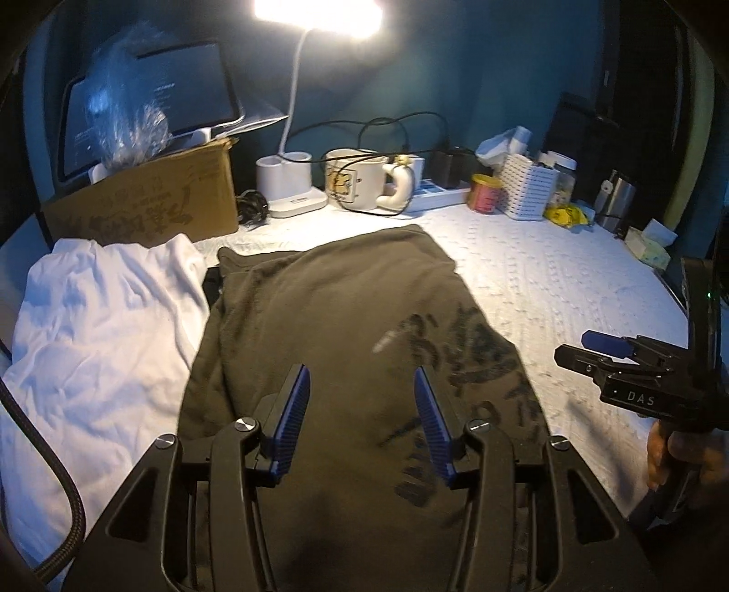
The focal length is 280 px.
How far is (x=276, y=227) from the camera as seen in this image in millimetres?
359

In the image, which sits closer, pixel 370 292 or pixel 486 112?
pixel 370 292

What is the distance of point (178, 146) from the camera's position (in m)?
0.231

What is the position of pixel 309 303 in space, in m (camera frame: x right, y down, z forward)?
(-0.044, 0.002, 0.230)

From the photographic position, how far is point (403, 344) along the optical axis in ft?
0.638

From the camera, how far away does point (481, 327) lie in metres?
0.209

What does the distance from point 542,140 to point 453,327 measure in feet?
1.646

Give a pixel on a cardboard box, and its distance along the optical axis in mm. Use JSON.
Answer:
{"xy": [151, 201], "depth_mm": 243}

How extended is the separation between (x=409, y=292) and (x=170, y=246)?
24.4 centimetres

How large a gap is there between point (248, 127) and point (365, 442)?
34.6 cm

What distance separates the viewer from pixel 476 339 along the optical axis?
0.670 feet

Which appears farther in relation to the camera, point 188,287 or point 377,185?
point 377,185

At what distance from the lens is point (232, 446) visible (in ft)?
0.217

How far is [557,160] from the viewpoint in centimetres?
39.8

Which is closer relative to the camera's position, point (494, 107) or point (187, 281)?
point (187, 281)

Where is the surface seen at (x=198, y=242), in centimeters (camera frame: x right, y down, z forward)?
(-21.3, -7.6, 31.5)

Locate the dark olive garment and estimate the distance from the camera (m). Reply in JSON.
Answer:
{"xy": [346, 319], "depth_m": 0.212}

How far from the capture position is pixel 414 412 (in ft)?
0.538

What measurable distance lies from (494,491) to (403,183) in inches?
15.75

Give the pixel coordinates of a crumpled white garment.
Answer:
[100, 328]
